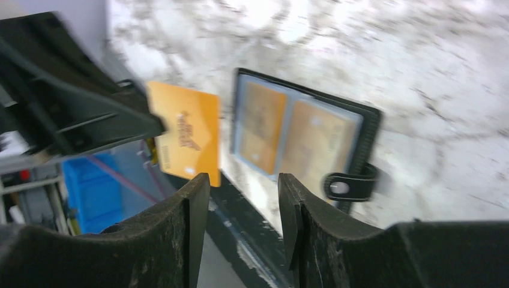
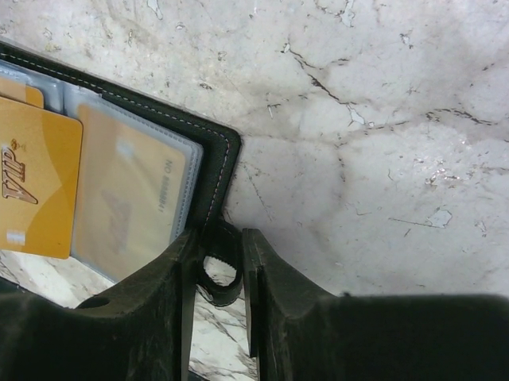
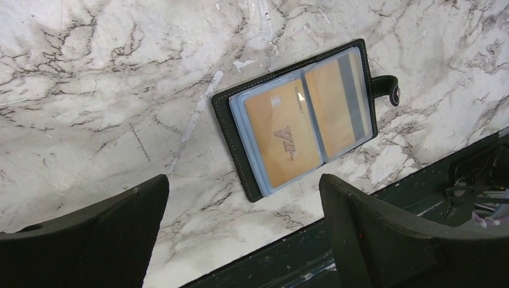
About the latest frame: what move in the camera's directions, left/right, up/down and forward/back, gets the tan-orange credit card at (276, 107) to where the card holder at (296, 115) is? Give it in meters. right 0.018 m, down 0.005 m, forward 0.009 m
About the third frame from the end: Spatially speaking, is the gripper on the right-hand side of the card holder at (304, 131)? no
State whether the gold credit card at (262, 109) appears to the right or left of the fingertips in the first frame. right
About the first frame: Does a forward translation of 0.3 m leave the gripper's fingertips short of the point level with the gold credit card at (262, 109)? no
